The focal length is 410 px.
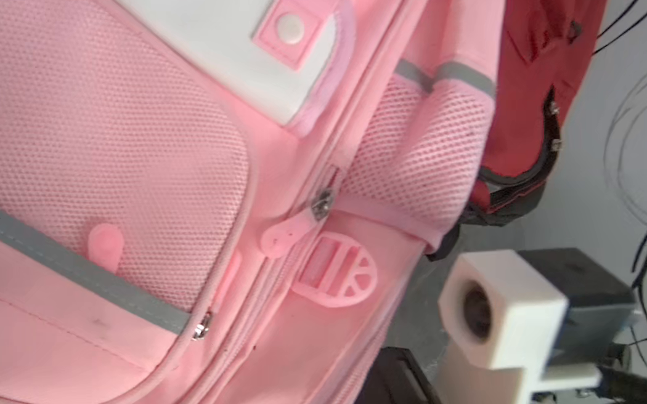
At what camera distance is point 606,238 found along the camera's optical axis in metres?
0.63

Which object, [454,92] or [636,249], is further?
[636,249]

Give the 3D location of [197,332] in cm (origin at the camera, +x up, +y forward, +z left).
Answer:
(-5.0, 15.7, 5.1)

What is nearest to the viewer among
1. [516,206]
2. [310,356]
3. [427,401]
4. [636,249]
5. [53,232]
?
[53,232]

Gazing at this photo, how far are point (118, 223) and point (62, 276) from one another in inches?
1.06

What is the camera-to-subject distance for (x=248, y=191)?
0.17 m

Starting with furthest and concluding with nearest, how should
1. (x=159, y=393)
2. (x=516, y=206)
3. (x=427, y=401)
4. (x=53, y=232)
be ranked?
(x=516, y=206) > (x=427, y=401) > (x=159, y=393) > (x=53, y=232)

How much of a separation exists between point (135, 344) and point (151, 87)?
0.09 meters

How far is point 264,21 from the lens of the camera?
0.17m

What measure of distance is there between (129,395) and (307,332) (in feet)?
0.26

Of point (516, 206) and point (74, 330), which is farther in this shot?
point (516, 206)

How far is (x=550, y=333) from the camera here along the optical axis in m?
0.15

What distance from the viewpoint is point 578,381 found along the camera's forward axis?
6.29 inches

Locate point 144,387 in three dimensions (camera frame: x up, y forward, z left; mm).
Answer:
(-68, 144, 69)

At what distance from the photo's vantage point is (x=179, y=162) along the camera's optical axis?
0.510ft

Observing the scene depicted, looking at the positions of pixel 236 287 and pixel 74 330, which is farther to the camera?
pixel 236 287

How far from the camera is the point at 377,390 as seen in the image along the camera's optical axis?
20.3cm

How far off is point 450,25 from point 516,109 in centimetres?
22.9

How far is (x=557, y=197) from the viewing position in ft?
2.17

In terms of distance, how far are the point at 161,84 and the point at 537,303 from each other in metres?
0.15

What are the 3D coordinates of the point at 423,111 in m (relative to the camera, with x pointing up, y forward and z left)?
(0.036, 0.205, -0.041)

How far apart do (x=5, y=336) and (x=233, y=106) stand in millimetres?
118

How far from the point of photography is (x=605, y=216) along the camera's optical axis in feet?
2.08
